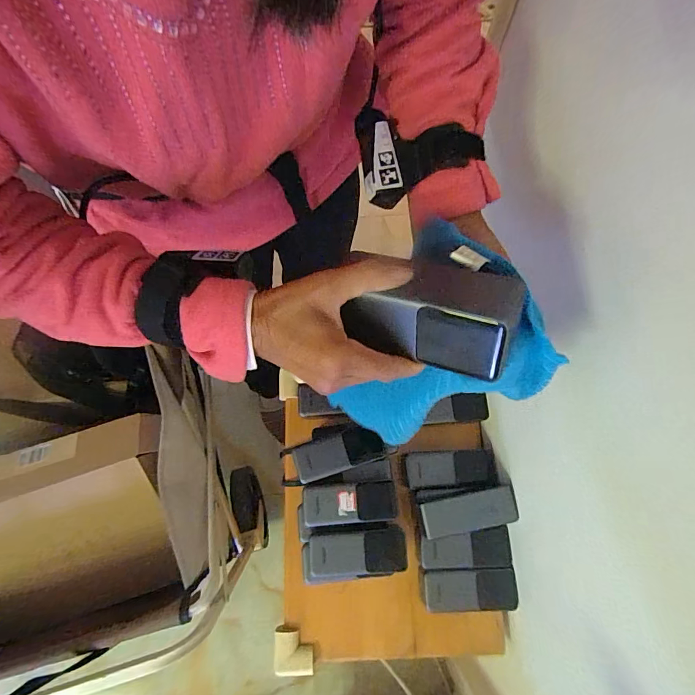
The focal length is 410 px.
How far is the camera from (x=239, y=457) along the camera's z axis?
1.124 meters

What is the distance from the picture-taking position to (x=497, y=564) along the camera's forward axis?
598 mm

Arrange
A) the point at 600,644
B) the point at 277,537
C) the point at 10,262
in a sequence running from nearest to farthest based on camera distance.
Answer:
the point at 10,262, the point at 600,644, the point at 277,537

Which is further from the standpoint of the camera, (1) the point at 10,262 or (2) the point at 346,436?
(2) the point at 346,436

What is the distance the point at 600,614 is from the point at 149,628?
22.64 inches

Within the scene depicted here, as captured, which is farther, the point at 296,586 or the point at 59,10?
the point at 296,586

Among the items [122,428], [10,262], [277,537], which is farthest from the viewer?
[277,537]

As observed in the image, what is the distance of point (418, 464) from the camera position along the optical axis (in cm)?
64.0

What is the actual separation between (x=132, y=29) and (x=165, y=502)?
61.4cm

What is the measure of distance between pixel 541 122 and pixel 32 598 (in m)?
0.989

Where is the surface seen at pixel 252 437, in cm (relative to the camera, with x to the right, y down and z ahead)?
(-26.9, 25.4, 116.8)

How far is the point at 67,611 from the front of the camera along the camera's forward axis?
672 millimetres

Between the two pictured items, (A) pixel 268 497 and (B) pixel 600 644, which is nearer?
(B) pixel 600 644

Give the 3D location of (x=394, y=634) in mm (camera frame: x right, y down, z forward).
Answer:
(70, 427, 615)

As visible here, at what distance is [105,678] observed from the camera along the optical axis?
0.485m

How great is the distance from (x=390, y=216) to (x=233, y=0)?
111.1 centimetres

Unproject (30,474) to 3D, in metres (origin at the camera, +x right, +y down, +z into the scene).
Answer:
(-0.504, 0.201, 0.657)

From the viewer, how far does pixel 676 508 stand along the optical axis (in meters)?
0.311

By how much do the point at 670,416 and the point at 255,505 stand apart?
0.870m

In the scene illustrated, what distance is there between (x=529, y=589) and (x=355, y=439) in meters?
0.309

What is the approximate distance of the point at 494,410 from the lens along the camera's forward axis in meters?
0.639

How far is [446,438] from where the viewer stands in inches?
26.89

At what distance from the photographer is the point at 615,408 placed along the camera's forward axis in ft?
1.177
